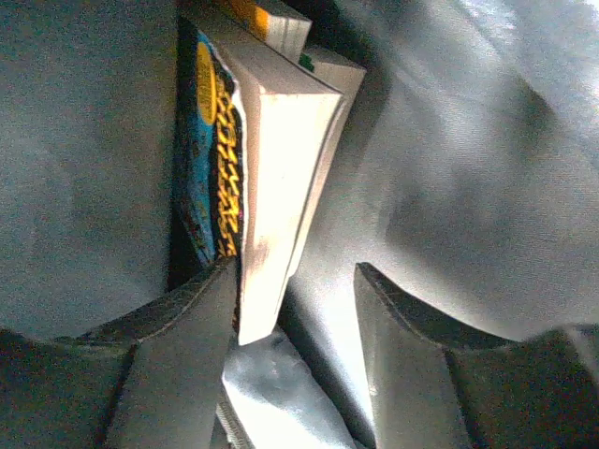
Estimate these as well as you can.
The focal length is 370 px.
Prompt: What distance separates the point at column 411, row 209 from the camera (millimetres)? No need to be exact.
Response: 138

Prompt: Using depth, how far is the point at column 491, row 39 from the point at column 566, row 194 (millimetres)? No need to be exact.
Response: 49

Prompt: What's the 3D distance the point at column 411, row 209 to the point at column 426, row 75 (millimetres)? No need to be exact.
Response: 47

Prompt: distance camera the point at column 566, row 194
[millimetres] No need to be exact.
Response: 97

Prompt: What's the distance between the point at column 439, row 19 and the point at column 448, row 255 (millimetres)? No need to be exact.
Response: 78

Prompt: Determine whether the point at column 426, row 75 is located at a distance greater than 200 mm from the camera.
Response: no

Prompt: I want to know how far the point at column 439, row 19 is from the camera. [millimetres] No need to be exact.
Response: 116

